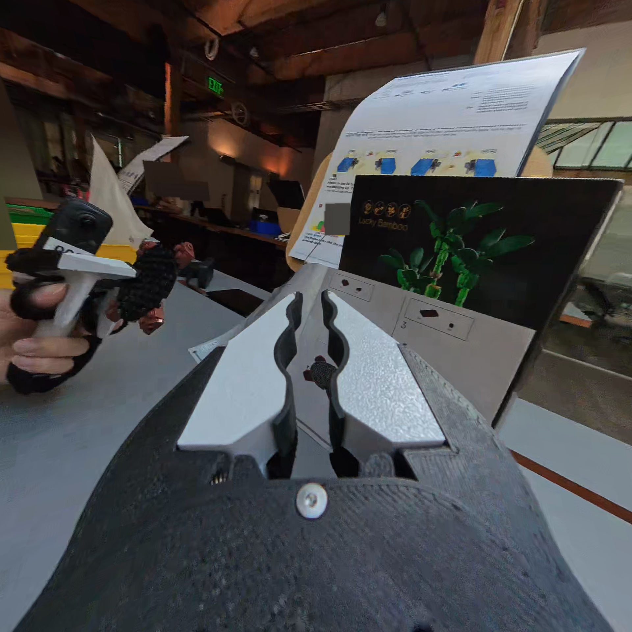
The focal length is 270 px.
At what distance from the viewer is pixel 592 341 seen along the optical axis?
368.1 cm

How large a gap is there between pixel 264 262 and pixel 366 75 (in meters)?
3.872

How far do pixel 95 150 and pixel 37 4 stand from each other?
16.556ft

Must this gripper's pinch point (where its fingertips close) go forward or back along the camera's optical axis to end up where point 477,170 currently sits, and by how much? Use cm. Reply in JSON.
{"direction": "forward", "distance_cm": 18.0}

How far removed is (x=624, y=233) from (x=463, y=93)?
519.3cm

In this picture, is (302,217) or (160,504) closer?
(160,504)

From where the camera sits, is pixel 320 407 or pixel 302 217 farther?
pixel 302 217

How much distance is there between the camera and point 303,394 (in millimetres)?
294

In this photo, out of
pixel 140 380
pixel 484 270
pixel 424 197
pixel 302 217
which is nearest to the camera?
pixel 484 270

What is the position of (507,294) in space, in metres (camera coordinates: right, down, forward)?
(0.134, -0.015, 0.185)

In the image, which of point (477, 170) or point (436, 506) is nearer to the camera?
point (436, 506)

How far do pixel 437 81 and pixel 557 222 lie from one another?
0.423 meters

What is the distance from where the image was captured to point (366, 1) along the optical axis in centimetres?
306.8

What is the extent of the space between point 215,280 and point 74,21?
5278mm

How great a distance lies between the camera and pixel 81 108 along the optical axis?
4.784 meters

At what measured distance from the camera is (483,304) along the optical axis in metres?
0.197

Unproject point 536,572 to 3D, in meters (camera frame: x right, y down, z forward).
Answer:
(0.037, 0.043, 0.044)

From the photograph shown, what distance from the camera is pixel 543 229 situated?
0.168 m

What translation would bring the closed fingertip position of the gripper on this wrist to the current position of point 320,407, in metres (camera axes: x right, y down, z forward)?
(0.006, 0.109, 0.127)

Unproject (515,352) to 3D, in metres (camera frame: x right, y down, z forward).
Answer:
(0.138, 0.025, 0.183)

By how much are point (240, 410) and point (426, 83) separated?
58.2cm

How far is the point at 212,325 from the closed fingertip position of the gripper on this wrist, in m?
0.386

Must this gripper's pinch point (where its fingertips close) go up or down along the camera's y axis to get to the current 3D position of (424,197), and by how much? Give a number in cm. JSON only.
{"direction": "up", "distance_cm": 8.5}

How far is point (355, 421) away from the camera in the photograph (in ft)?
0.226

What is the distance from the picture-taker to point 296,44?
13.146 feet

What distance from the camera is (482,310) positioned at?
0.197 m

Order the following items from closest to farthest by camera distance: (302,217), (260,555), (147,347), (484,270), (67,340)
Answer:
(260,555) → (484,270) → (67,340) → (147,347) → (302,217)
